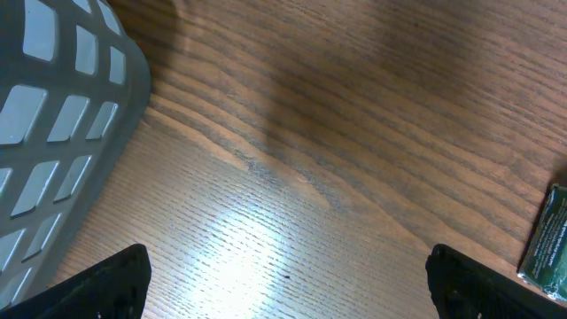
What translation, sideways and vertical only, points the jaws at the dark green packet? Give it in centimetres. Count right and up as positive.
+15.5, -6.4
Relative to my fingertips, how far to the side is the grey basket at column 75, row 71? Give it in centimetres. Count right as positive.
-8.8
Along the approach direction, how far is the dark green packet past the fingertips? Give it in centimetres.
5.5
What's the depth to the grey basket? Give it in centimetres.
12.0
